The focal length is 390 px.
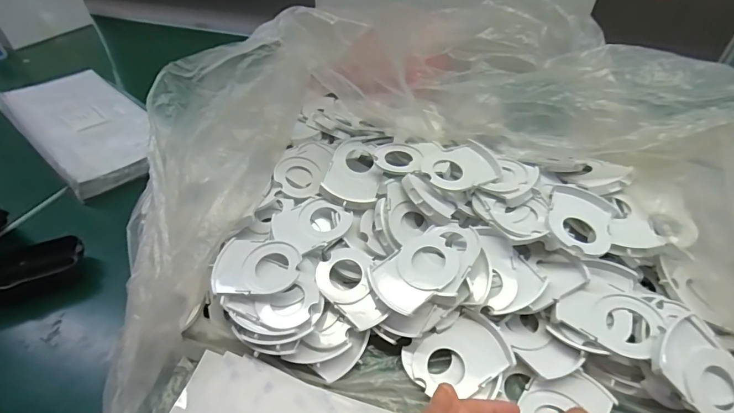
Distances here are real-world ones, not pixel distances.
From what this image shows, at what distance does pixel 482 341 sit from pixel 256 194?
0.254 metres

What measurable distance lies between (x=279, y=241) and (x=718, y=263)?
384mm

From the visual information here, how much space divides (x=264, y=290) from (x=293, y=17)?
241 millimetres

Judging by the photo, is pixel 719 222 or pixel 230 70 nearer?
pixel 719 222

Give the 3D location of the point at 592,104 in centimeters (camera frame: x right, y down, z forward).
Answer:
(21.5, -9.7, 36.8)

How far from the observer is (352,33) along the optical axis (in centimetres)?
35.9

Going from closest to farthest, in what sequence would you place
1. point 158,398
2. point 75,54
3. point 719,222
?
1. point 158,398
2. point 719,222
3. point 75,54

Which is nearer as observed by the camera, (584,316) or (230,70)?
(584,316)

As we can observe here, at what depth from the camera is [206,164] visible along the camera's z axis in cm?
41.5

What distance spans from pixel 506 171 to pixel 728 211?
18.4 cm

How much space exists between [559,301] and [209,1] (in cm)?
196.2

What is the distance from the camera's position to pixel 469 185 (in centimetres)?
37.2

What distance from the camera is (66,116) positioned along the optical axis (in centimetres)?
56.0

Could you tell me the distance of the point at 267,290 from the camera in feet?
1.066

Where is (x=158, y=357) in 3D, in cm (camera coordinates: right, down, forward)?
(-16.6, 12.0, 30.7)

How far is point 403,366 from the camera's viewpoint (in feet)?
1.052

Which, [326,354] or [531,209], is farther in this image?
[531,209]

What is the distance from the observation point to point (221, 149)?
0.429 meters

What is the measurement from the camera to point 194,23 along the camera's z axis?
5.914ft

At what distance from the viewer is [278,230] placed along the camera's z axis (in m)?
0.367

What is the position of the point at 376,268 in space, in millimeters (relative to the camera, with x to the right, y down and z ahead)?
(9, 56, 347)

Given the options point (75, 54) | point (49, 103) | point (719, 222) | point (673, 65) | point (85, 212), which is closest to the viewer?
point (719, 222)
